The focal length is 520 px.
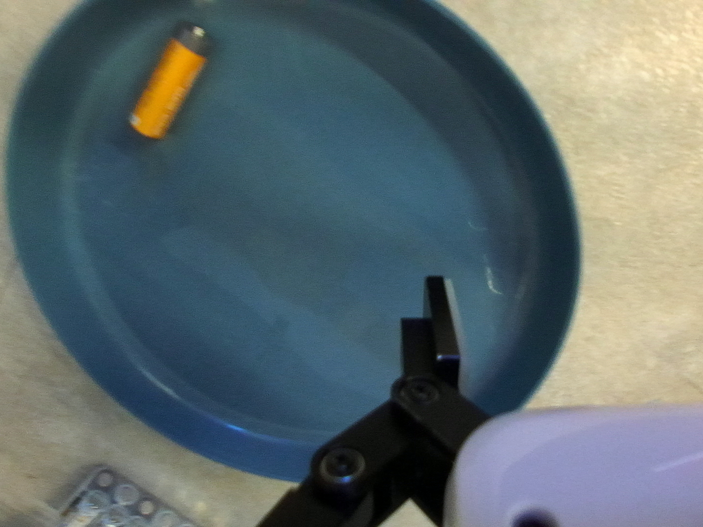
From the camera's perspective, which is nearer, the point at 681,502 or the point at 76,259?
the point at 681,502

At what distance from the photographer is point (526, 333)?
23.7 centimetres

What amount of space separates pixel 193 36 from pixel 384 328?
0.498ft

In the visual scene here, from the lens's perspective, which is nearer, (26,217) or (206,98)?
(206,98)

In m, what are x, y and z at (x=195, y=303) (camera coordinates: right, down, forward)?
(-0.079, 0.021, 0.269)

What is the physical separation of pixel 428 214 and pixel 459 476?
161mm

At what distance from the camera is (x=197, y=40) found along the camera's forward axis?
209 millimetres

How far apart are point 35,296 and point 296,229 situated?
0.428ft

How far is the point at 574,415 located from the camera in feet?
0.252

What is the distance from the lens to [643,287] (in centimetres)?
22.5

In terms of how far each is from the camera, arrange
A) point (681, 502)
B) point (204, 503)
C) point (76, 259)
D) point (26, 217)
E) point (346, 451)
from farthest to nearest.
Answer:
point (204, 503)
point (76, 259)
point (26, 217)
point (346, 451)
point (681, 502)

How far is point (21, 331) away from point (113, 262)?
82 millimetres

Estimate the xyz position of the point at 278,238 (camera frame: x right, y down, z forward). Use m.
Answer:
(-0.034, -0.012, 0.244)

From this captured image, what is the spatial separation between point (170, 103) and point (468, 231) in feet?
0.454

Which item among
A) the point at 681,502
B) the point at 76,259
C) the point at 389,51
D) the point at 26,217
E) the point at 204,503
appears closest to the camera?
the point at 681,502

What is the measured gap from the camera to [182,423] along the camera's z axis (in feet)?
0.938

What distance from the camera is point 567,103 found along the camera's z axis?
0.199m

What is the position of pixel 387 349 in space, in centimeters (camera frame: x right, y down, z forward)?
(1.9, 4.4, 26.0)

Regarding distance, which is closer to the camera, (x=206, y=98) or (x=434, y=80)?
(x=434, y=80)

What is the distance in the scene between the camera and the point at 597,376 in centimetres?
24.9

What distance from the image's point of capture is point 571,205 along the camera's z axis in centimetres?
20.1

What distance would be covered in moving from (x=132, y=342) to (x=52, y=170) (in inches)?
3.76

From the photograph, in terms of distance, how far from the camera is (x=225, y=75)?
0.215 m
